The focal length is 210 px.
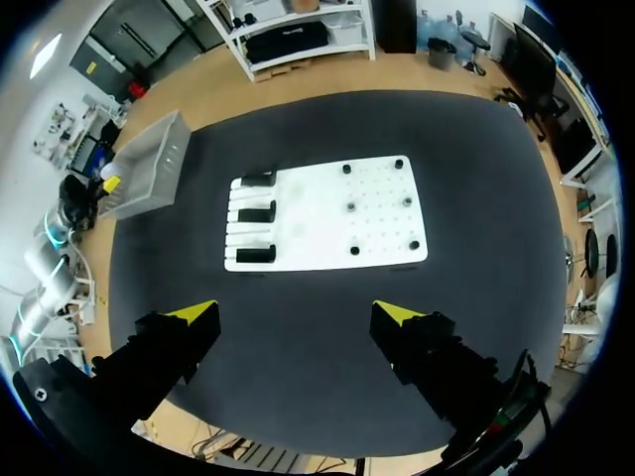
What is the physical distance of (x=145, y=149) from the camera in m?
0.470

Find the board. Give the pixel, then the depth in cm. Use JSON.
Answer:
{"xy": [327, 212], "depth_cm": 29.3}

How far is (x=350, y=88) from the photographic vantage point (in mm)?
1301

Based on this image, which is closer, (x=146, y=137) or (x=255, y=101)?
(x=146, y=137)

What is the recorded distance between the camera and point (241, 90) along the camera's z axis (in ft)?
5.309

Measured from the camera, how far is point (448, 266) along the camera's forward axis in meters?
0.235

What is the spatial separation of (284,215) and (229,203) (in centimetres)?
10.6

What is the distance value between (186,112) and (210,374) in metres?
2.488

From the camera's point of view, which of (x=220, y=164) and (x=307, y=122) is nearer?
(x=307, y=122)

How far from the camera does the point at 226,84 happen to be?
1.733 meters

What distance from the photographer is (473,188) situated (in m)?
0.245

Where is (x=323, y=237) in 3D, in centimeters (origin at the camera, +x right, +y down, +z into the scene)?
(2.8, 0.8, 28.7)

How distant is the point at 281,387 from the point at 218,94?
236.7cm

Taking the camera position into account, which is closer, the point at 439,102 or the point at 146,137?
the point at 439,102

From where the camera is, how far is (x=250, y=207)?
0.329 m

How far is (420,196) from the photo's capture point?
0.879ft

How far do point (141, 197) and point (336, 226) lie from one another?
0.381 m

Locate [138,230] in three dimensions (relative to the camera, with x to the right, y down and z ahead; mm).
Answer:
(-424, -2, 419)
